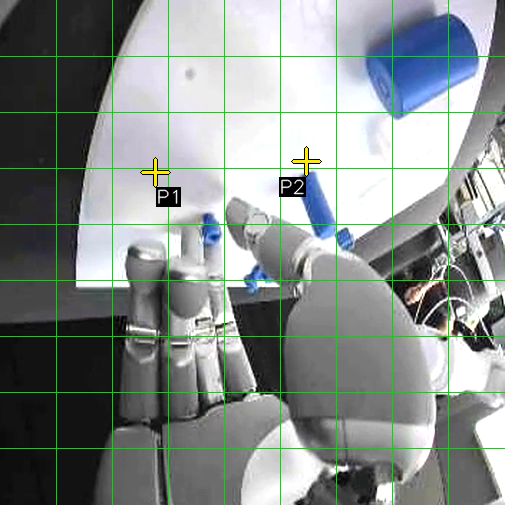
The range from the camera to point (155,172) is 9.5 cm.
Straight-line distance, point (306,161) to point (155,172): 9.8 cm.
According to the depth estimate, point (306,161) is 13.2 cm from the camera.
